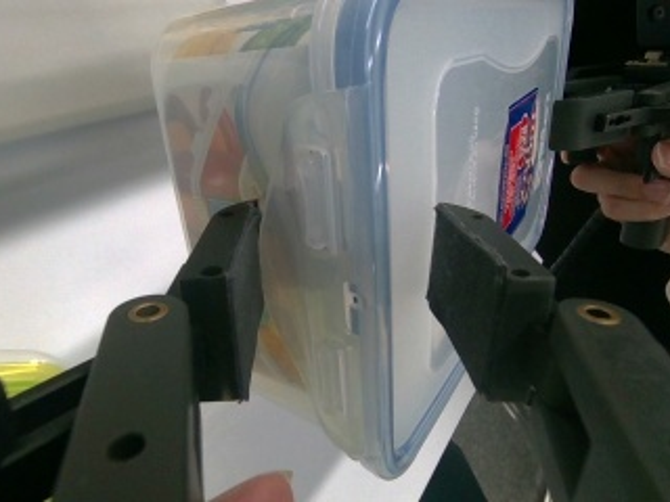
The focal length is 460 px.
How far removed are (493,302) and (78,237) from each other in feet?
0.678

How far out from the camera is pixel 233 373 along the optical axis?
3.21 inches

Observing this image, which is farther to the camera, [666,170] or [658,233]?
[658,233]

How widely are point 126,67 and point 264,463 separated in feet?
0.780

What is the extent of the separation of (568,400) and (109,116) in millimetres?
269

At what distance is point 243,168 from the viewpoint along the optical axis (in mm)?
113

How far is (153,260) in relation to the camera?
238 millimetres

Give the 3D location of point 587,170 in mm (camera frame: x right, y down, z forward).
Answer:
(165, -53, 302)

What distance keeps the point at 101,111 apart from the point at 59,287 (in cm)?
10.8

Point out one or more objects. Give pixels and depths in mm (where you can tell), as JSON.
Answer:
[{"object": "side latch", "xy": [319, 178], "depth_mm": 97}, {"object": "container", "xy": [419, 157]}]

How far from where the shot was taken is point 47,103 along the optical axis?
231mm

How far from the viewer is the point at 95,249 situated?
0.221 m

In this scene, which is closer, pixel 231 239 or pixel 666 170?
pixel 231 239

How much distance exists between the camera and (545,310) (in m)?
0.079

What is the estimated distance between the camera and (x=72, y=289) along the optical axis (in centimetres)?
20.7

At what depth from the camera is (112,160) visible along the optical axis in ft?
0.809

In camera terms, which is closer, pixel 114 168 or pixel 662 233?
pixel 114 168

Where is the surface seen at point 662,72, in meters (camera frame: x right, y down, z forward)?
(0.182, -0.099, 0.257)
